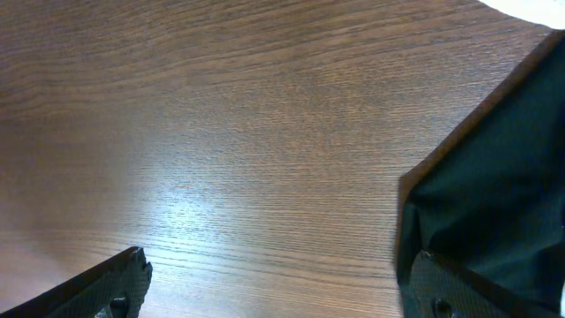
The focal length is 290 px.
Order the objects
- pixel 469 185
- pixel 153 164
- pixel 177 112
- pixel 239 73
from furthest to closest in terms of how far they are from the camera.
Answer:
pixel 153 164
pixel 177 112
pixel 239 73
pixel 469 185

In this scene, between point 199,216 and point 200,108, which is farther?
point 199,216

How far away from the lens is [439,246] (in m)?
0.170

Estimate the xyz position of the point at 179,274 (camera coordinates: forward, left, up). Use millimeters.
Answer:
(290, 102, -118)

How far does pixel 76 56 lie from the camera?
0.217 m

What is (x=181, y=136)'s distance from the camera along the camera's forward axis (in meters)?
0.217

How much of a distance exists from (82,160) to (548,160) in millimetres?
341

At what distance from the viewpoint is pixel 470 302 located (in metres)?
0.068

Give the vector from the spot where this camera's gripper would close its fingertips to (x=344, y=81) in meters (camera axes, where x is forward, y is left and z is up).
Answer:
(0.069, -0.037, 0.079)

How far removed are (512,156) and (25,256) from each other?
1.768 ft

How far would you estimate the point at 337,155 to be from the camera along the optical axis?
184 mm

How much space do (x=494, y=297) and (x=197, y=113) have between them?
0.188 m

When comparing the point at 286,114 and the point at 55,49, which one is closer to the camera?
the point at 286,114

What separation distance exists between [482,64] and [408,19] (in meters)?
0.043

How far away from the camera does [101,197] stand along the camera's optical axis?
279 mm

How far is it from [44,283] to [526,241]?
542 millimetres

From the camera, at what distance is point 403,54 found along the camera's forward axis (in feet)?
0.489

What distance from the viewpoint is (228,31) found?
173 millimetres

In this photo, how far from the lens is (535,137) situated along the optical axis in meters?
0.141

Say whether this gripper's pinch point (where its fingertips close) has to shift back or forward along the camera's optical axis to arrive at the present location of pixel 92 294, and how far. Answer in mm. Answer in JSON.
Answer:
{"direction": "back", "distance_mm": 27}

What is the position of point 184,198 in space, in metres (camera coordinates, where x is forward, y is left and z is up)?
(0.243, 0.081, -0.034)

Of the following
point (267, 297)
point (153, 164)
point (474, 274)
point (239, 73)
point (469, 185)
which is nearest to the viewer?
point (474, 274)

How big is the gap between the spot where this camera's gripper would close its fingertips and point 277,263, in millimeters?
155

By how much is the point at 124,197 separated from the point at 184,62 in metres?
0.151

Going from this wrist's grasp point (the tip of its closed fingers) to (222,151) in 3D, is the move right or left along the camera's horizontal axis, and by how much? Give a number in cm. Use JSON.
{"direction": "left", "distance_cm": 4.2}

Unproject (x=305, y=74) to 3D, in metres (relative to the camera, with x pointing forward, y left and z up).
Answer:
(0.169, -0.015, 0.049)

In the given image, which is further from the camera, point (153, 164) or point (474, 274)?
point (153, 164)
